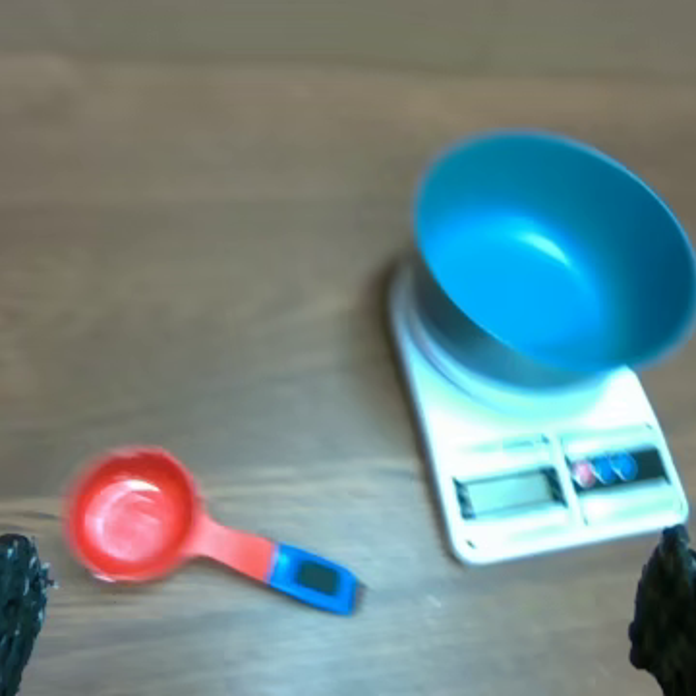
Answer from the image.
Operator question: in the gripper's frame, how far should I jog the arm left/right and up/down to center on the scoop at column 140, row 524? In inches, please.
4.2 in to the left and 6.0 in down

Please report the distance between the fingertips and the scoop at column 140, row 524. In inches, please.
~10.2 in

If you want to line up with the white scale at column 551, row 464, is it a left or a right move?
right

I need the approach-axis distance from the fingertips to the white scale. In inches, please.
~9.2 in

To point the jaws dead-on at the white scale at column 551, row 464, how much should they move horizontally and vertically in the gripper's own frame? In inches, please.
4.7 in to the right and 6.0 in down

